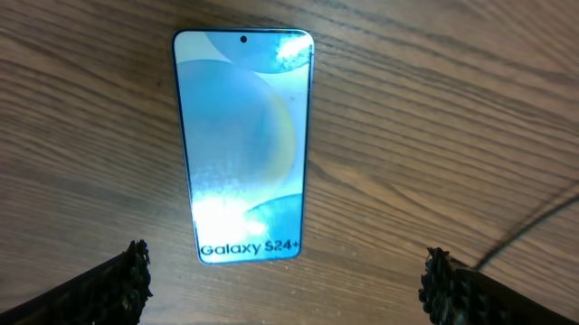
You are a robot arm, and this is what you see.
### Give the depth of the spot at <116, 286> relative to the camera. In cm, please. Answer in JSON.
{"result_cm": 7.9}

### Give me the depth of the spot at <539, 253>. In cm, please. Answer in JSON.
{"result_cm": 27.6}

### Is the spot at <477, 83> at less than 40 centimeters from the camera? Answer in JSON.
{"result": true}

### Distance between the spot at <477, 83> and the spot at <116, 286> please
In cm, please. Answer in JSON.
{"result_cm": 22.4}

